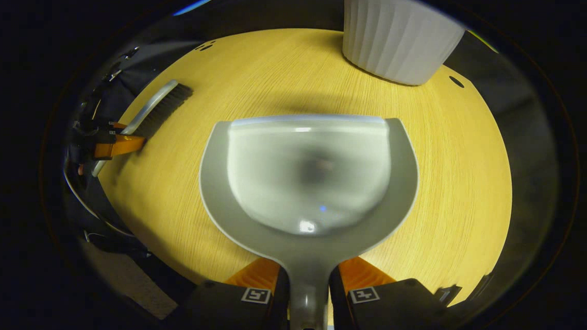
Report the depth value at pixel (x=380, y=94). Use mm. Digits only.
195
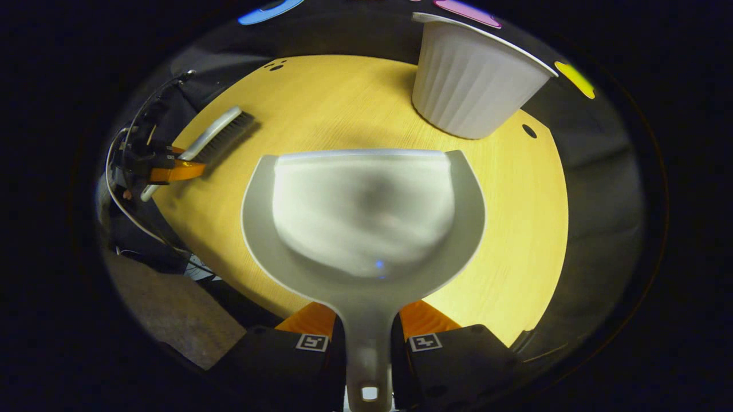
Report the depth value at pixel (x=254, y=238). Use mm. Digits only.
126
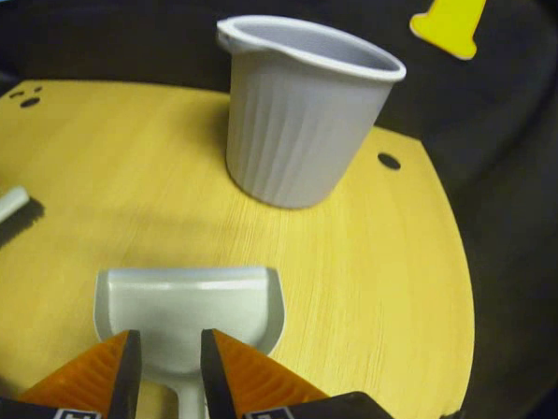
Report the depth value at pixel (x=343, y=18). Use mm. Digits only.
417
